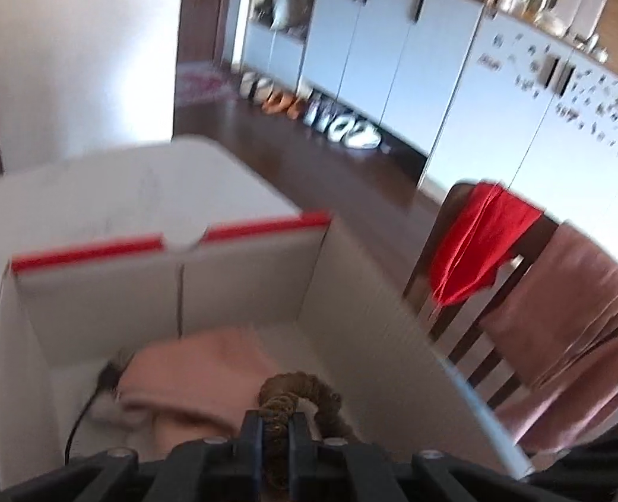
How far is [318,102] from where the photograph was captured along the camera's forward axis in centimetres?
250.9

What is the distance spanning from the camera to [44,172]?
0.450 meters

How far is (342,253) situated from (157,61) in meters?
1.129

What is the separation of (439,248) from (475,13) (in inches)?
59.46

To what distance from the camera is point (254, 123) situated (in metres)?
2.391

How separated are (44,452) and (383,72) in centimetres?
223.0

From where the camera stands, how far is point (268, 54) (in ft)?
8.941

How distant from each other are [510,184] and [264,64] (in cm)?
180.6

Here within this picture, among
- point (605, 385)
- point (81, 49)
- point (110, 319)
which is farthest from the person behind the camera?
point (81, 49)

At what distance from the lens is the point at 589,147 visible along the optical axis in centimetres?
142.6

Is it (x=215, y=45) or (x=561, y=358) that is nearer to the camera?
(x=561, y=358)

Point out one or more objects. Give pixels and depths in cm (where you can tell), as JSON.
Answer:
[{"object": "brown furry hair ring", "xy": [297, 390]}, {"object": "open white cardboard box", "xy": [119, 302], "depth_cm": 25.5}]

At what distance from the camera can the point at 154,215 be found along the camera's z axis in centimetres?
42.6

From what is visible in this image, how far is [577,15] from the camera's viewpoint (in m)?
1.471

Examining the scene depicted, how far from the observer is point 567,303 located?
520 mm

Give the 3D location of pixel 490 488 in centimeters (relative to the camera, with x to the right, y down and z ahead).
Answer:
(3.8, 4.6, 7.4)

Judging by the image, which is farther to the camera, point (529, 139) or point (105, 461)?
point (529, 139)

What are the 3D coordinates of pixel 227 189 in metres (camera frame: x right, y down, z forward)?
(-0.090, -0.070, 0.486)
